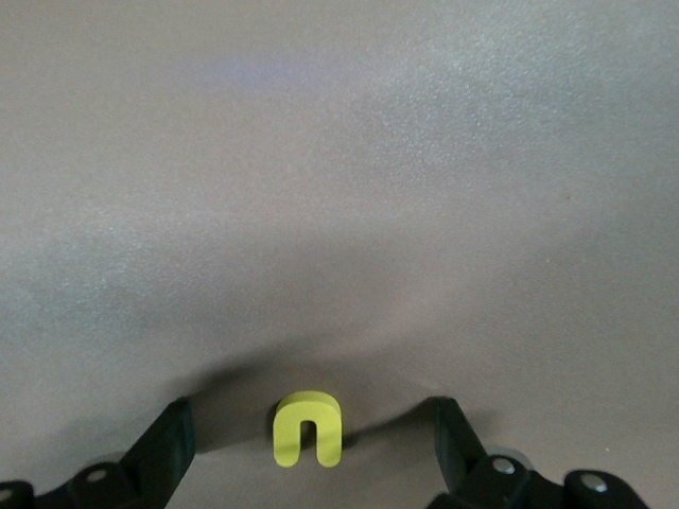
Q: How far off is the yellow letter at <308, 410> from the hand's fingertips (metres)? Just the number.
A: 0.027
